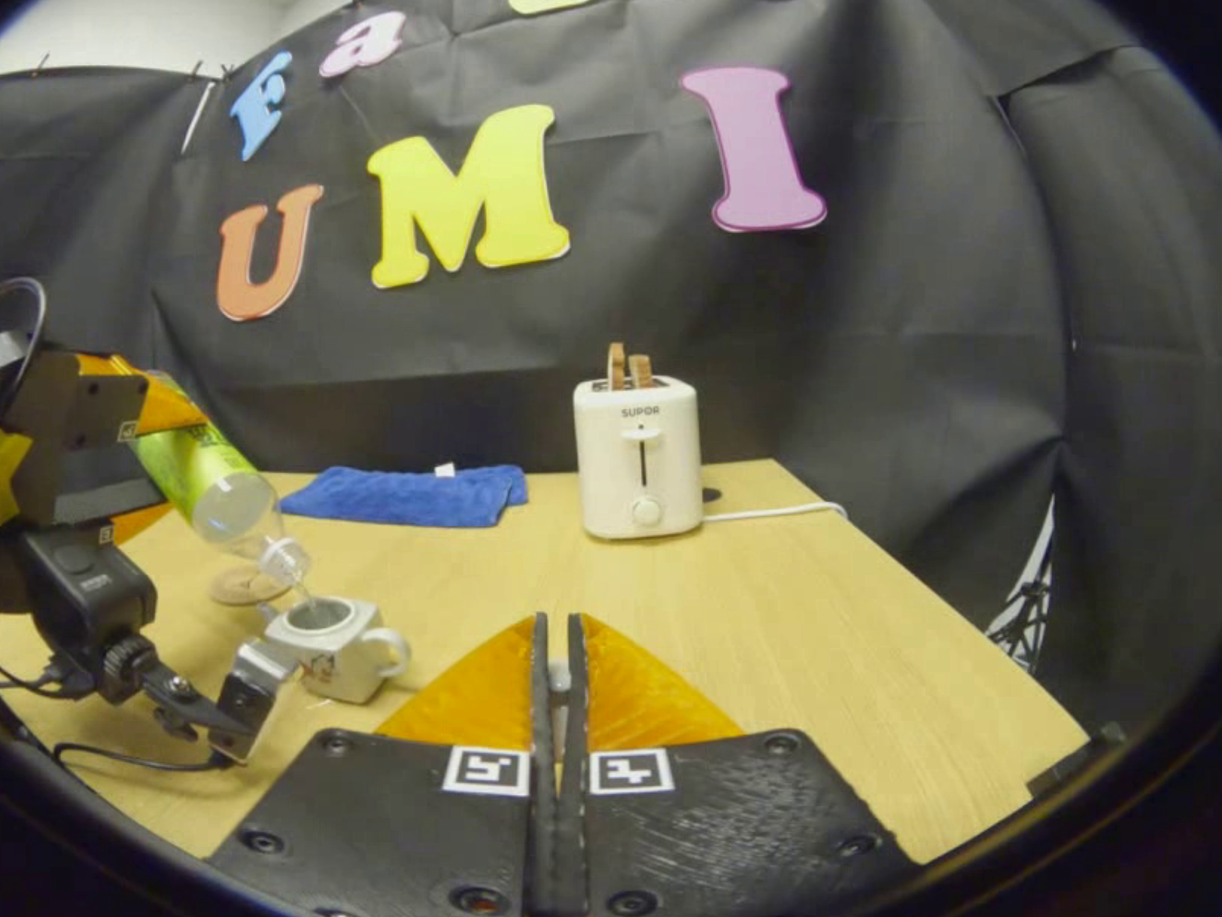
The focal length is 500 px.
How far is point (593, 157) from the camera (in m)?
0.642
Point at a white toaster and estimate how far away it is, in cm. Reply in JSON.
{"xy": [639, 450], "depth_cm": 46.9}
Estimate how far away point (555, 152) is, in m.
0.661
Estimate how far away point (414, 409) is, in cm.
82.2
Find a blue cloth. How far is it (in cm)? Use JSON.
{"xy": [456, 501], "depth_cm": 63.7}
